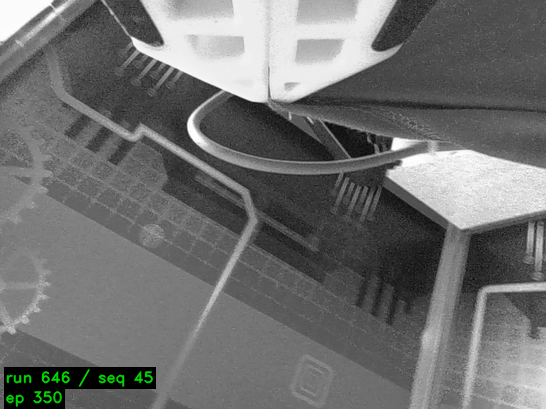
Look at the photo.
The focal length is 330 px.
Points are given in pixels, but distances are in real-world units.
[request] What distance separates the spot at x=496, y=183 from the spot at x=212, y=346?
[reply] 63.4 cm
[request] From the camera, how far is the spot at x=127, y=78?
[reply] 66.2 cm
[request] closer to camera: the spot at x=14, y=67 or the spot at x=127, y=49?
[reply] The spot at x=14, y=67
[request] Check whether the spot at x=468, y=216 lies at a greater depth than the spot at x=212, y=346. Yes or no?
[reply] Yes
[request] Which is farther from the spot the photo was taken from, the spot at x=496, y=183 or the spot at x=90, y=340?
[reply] The spot at x=496, y=183
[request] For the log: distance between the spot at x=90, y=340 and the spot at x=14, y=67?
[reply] 49.0 cm
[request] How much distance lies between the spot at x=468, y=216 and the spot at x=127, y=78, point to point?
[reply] 81.5 cm
